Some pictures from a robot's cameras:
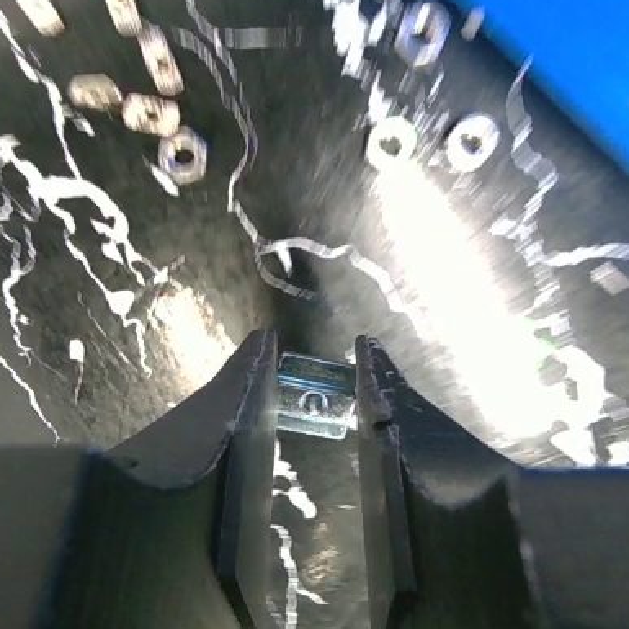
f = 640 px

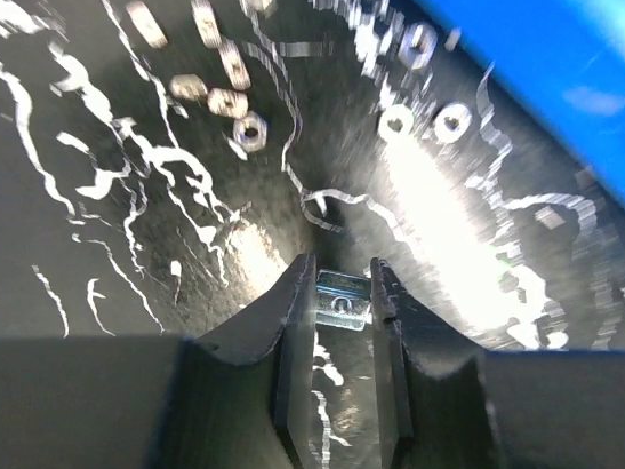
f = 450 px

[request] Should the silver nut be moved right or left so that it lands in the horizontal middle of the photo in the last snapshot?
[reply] left
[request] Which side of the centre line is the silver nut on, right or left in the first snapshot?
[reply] right
